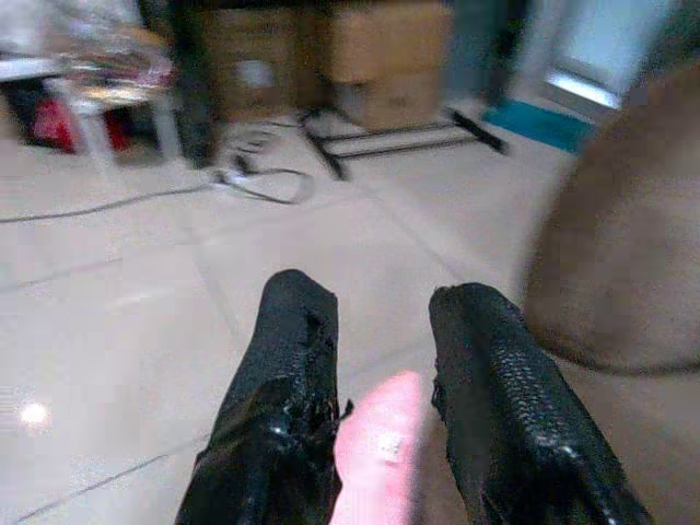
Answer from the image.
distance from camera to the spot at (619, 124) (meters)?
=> 0.425 m
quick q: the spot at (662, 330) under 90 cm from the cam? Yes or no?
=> yes
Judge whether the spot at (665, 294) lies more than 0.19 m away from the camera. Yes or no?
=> yes
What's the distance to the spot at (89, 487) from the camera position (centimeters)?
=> 72.8 cm
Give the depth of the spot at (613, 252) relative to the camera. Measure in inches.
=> 15.9 in
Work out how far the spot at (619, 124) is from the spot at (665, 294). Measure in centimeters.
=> 16.6 cm
